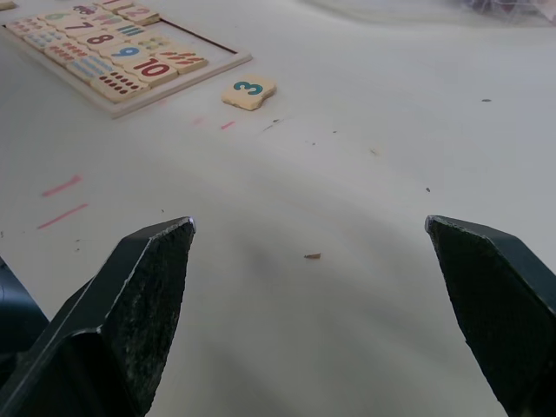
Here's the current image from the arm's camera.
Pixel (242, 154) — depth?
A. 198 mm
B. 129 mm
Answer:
A. 198 mm
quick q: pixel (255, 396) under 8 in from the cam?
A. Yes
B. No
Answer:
A. Yes
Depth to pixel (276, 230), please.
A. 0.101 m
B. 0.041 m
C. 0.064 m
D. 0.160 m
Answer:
D. 0.160 m
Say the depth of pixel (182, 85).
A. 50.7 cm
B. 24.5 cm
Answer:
B. 24.5 cm
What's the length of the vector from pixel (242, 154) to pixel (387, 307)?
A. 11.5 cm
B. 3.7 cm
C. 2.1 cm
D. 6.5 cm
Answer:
A. 11.5 cm
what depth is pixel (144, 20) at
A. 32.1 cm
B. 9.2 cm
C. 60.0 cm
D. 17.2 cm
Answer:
A. 32.1 cm
